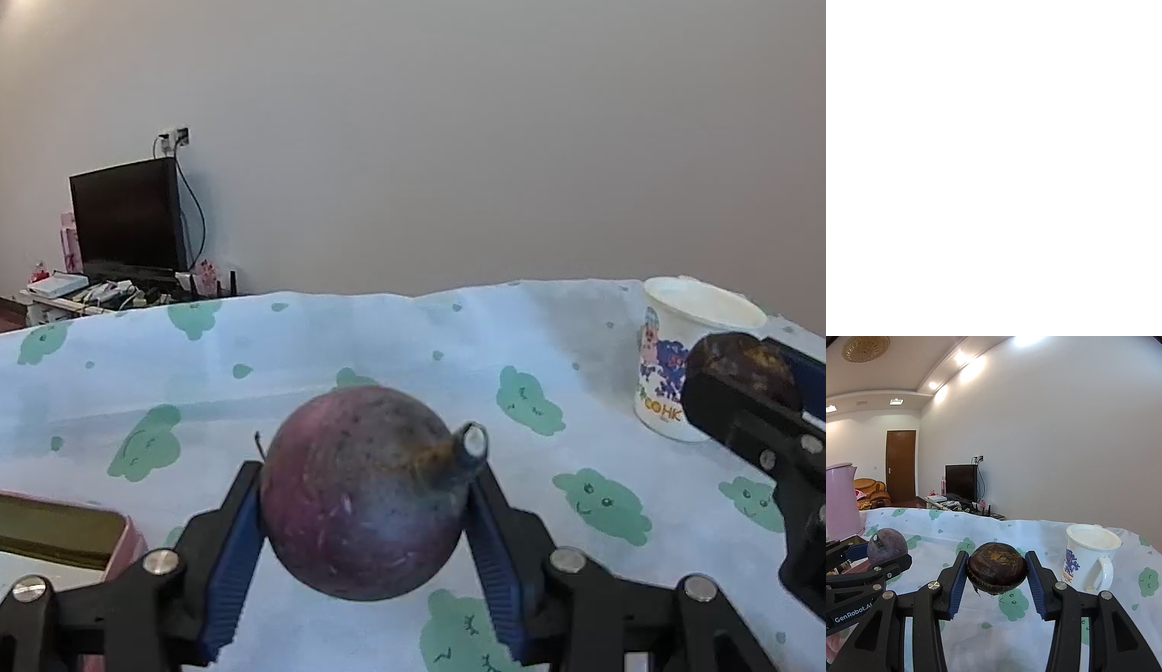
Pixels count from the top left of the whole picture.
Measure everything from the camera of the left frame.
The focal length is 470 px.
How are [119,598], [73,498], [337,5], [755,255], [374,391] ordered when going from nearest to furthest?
[119,598] < [374,391] < [73,498] < [755,255] < [337,5]

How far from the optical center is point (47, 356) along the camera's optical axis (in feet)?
0.894

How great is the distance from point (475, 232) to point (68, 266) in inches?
80.37

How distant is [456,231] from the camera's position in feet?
4.221

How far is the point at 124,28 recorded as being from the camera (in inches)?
55.76

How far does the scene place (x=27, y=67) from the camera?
1.723 meters

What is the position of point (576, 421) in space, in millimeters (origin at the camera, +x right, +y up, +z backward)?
(118, -59, -315)

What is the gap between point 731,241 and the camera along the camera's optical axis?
1008 mm

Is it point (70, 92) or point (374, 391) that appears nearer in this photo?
point (374, 391)

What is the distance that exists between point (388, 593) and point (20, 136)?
10.782 ft

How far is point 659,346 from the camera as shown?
0.936 ft

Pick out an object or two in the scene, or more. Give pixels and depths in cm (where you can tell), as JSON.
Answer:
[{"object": "round purple fruit", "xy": [363, 489], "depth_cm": 8.5}, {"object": "cloud-patterned tablecloth", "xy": [600, 511], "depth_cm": 22.7}, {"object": "pink tin box", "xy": [116, 546]}]

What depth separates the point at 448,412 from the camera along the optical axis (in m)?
0.318

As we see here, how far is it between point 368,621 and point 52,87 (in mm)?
2850

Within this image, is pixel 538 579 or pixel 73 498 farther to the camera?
pixel 73 498

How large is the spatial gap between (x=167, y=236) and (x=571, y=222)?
136.7 centimetres

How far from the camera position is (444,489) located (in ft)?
0.289

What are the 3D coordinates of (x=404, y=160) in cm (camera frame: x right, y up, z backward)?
(-1.8, 49.9, -126.4)
